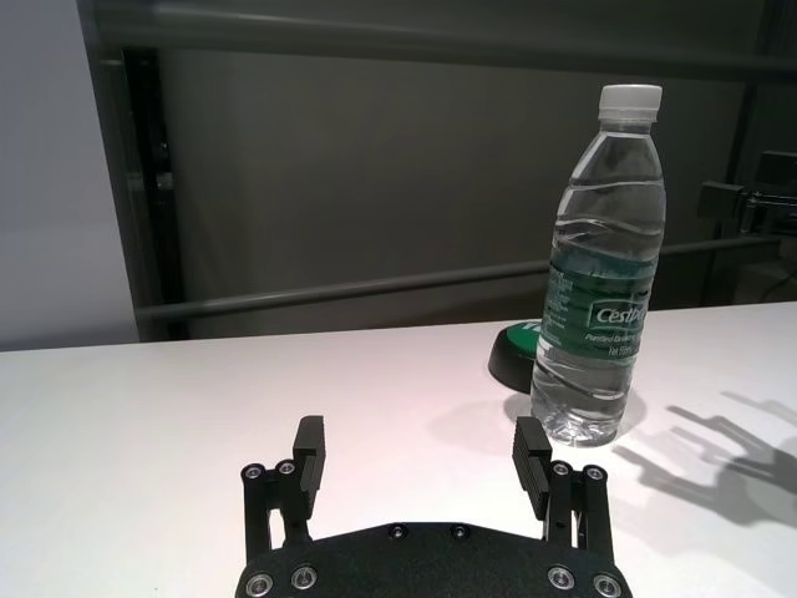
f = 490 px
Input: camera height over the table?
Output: roughly 20.0 cm
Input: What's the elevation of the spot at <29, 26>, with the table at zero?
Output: roughly 26.0 cm
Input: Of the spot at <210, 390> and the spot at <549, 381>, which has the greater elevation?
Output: the spot at <549, 381>
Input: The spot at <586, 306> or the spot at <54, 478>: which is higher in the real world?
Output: the spot at <586, 306>
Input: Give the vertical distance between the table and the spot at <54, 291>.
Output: roughly 4.8 cm
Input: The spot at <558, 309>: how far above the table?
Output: roughly 9.0 cm
